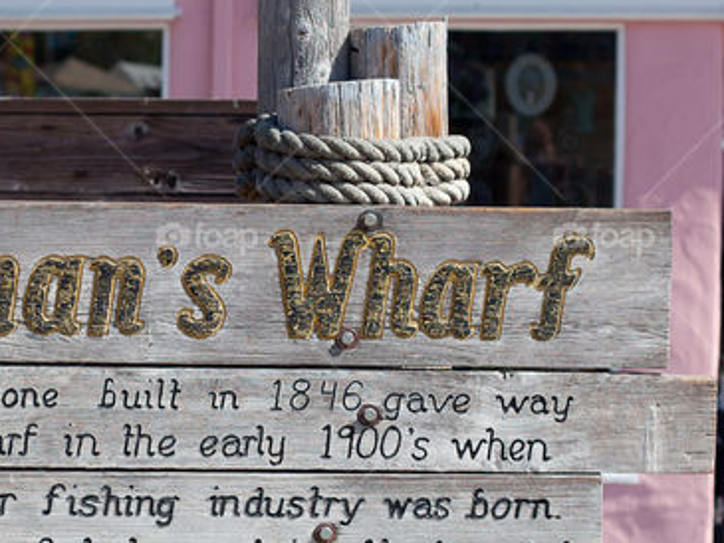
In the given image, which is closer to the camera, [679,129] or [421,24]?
[421,24]

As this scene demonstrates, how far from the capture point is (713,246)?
9.00 metres

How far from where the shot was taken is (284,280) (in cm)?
352

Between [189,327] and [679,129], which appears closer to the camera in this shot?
[189,327]

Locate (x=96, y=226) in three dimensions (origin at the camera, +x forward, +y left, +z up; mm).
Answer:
(3489, 511, 86)

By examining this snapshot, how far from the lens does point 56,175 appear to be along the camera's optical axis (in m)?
5.02

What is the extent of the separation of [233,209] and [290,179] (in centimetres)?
16

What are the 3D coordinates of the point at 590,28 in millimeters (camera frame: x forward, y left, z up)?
(8999, -1094, 1175)

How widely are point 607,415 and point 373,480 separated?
1.55 feet

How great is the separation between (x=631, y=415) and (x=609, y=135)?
5594 millimetres

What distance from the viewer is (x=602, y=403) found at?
3.62 metres

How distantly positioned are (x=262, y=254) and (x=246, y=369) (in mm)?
225

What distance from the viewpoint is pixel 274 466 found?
3543 mm

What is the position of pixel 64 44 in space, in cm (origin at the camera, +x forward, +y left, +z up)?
(892, 147, 112)

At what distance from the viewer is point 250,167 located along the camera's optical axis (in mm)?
3802

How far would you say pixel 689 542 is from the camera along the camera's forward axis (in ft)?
29.6

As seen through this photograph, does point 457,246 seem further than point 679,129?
No

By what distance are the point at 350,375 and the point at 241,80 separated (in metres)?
5.44

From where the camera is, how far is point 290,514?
3548 mm

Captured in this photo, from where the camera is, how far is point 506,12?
29.0 ft

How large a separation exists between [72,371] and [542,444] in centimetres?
93
